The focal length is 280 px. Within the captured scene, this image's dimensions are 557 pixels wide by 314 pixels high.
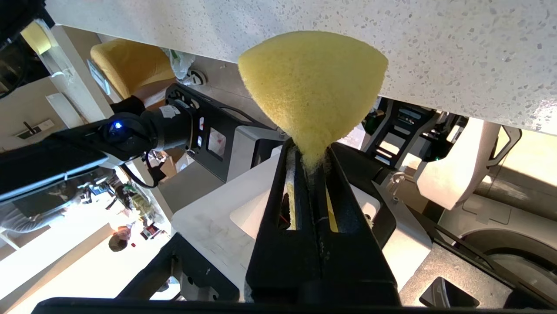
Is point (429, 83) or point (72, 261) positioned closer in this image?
point (429, 83)

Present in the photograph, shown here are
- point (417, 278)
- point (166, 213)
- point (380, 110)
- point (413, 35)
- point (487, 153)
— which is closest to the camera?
point (413, 35)

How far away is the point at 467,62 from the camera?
221 mm

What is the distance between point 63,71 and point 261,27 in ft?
3.827

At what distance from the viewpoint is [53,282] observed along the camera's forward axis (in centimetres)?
321.1

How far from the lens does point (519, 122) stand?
0.221 metres

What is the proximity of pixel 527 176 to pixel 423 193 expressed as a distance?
369mm

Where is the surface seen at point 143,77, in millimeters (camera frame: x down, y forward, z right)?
(-580, 2019, -978)

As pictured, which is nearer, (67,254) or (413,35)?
(413,35)

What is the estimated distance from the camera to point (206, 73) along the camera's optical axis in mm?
2044

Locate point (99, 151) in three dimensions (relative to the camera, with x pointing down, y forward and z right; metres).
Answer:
(-0.009, 0.449, -0.289)

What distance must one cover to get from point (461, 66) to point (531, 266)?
98.9cm

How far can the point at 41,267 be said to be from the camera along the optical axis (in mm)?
3289

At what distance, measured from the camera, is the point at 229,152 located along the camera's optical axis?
1.827 ft

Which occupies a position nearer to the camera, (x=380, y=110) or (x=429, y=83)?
(x=429, y=83)

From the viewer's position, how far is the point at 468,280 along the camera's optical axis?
1.172 ft

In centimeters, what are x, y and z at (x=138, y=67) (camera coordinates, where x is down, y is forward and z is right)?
(-64.1, 199.1, -100.6)

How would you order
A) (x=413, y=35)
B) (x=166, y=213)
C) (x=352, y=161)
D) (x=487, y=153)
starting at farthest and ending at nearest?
(x=166, y=213)
(x=487, y=153)
(x=352, y=161)
(x=413, y=35)

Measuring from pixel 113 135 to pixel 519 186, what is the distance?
4.379 ft

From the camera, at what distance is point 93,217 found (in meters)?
3.719

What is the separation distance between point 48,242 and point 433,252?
175.50 inches

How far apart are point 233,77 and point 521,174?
1581 millimetres

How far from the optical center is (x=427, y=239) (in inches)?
14.51
